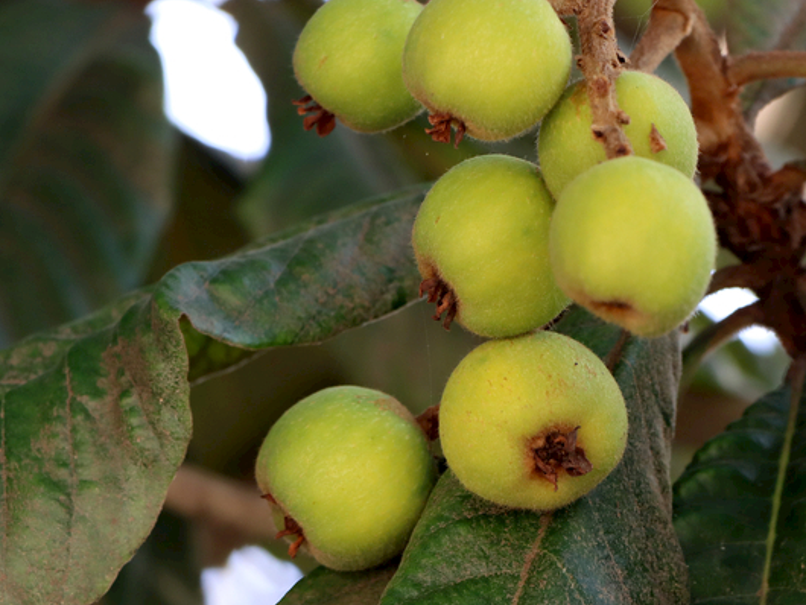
With the gripper opened to 50 millimeters, will the yellow-green fruit seen at [531, 421] fit between the fingers? Write 1 for yes and 0 for no. 1
